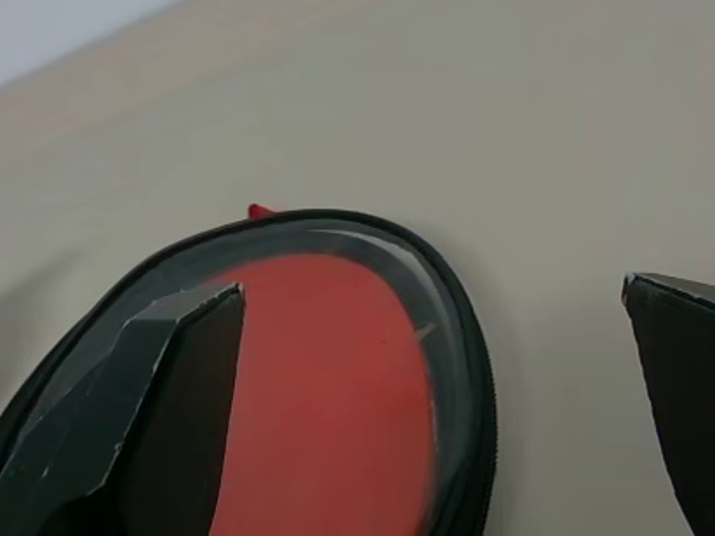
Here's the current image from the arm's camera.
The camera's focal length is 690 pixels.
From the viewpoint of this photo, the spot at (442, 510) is one hundred sixty-four millimetres away.
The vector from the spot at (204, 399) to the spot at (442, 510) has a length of one hundred millimetres.
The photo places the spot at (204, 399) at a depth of eighty-two millimetres.
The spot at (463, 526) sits one hundred sixty-two millimetres from the camera.
